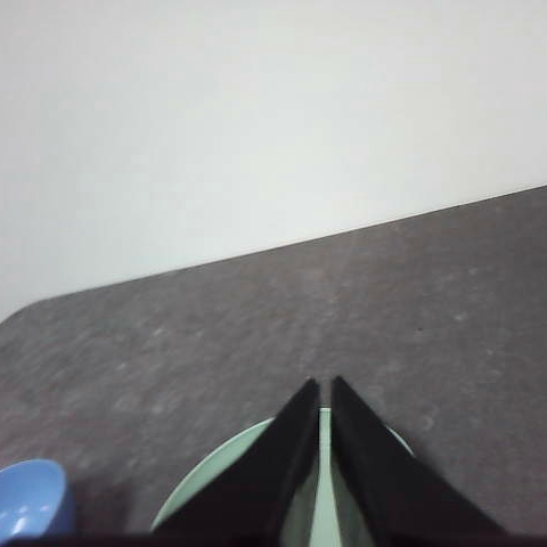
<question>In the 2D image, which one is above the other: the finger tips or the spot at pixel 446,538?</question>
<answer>The finger tips</answer>
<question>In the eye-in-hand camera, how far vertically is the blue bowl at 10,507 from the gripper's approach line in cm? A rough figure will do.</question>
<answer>Down: 27 centimetres</answer>
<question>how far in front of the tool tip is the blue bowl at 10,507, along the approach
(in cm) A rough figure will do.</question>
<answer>23 centimetres</answer>
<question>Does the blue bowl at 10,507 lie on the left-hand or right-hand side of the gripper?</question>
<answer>Left</answer>
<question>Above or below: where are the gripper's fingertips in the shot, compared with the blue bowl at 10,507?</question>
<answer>Above</answer>
